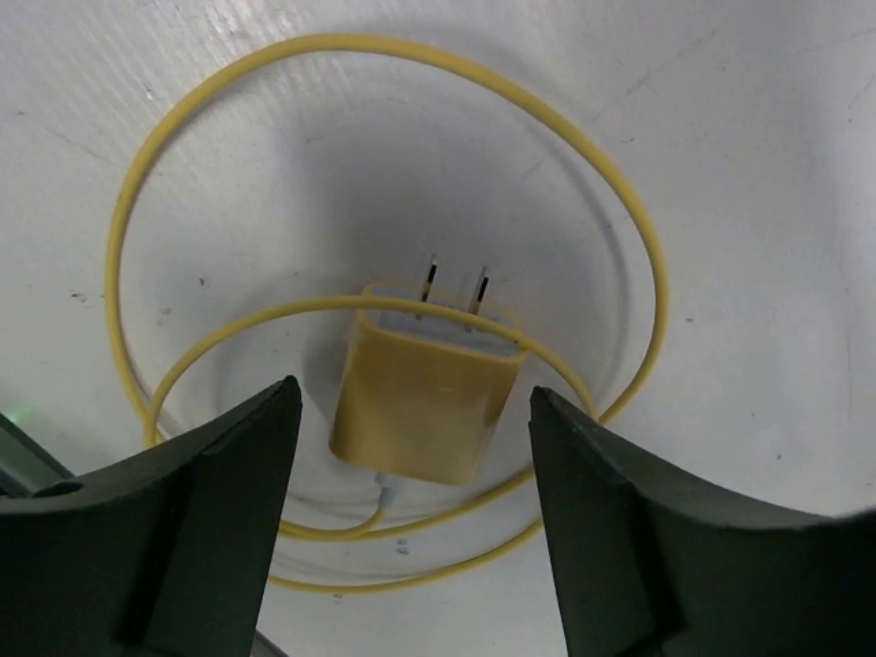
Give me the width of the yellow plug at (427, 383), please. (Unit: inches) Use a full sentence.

The width of the yellow plug at (427, 383) is 1.6 inches.

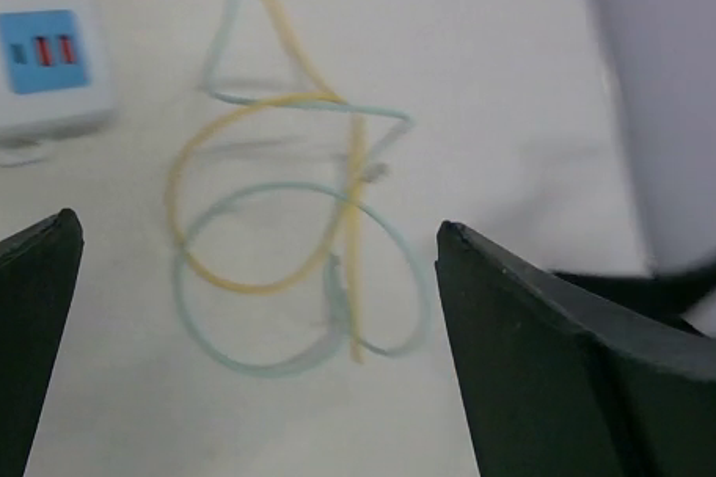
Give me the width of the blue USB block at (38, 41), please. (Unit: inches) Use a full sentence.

The width of the blue USB block at (38, 41) is 1.3 inches.

